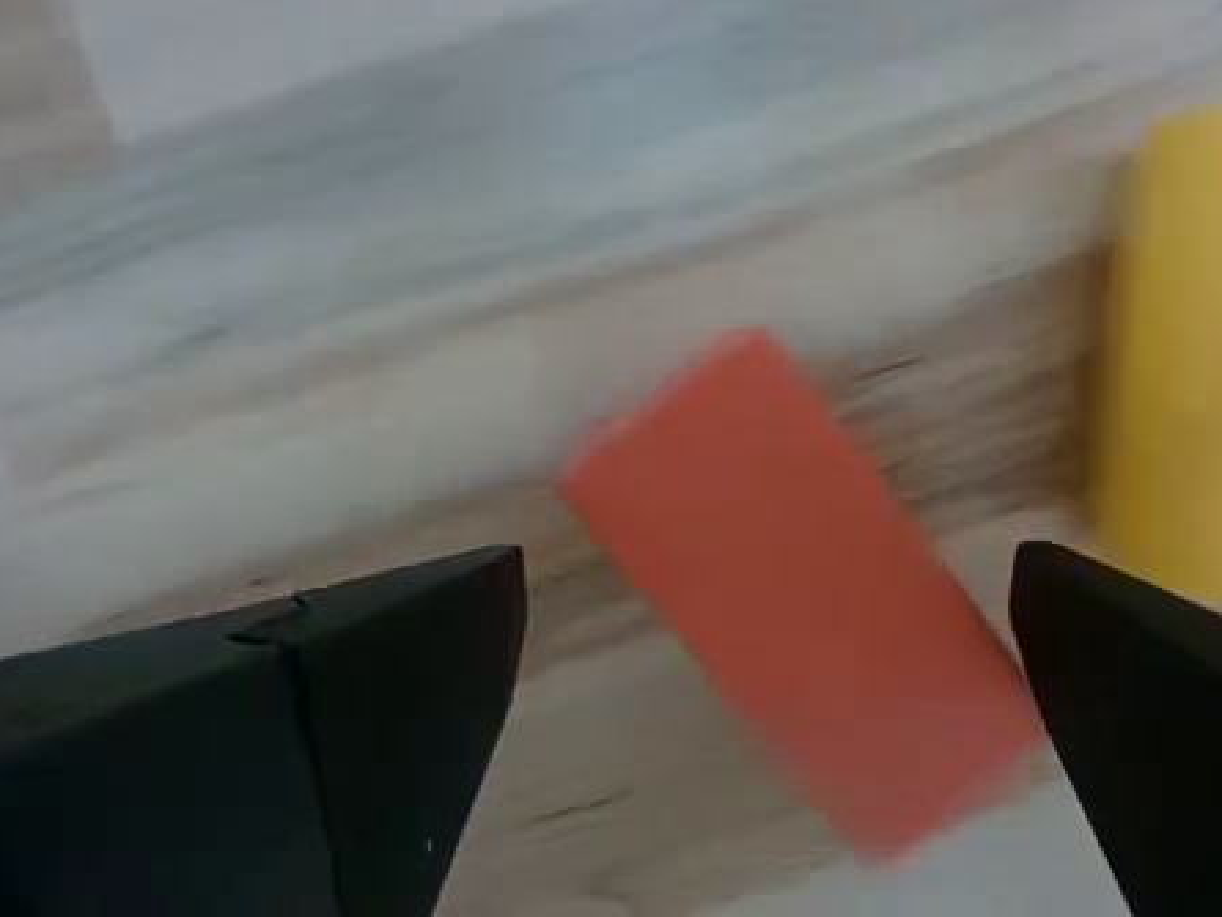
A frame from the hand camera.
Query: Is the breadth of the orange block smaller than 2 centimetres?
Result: No.
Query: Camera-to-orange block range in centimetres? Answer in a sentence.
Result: As far as I can tell, the orange block is 11.1 centimetres from the camera.
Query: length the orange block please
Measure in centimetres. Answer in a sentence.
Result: The object referred to as the orange block is roughly 6.7 centimetres long.
